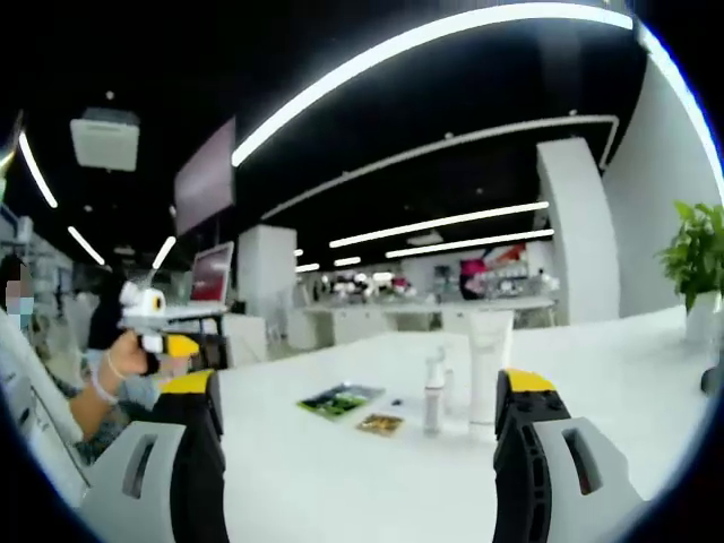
Of pixel column 466, row 419 and pixel column 414, row 173, the shallower in depth is pixel column 466, row 419.
Of pixel column 479, row 267 and pixel column 325, row 181, the camera is closer to pixel column 325, row 181.
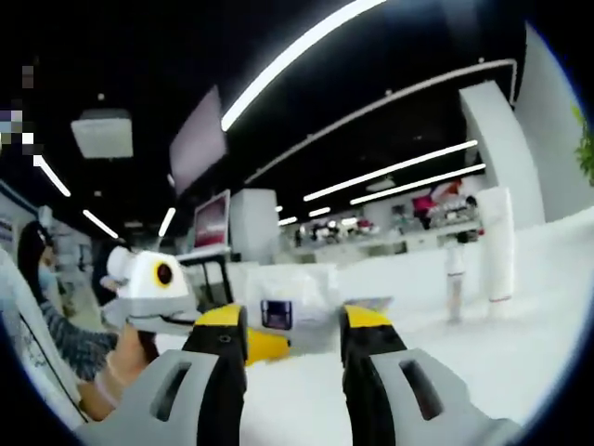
Of pixel column 131, row 268 and pixel column 257, row 244, the shallower in depth is pixel column 131, row 268.
Of pixel column 428, row 203 and pixel column 190, row 82, the camera is closer to pixel column 190, row 82.
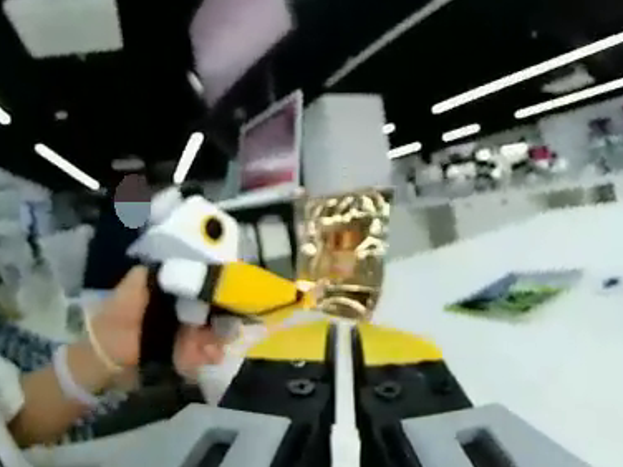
Of pixel column 103, row 45 and pixel column 544, row 62, the shallower in depth is pixel column 103, row 45.
Of pixel column 68, row 2 and pixel column 191, row 179, the camera is closer to pixel column 68, row 2.
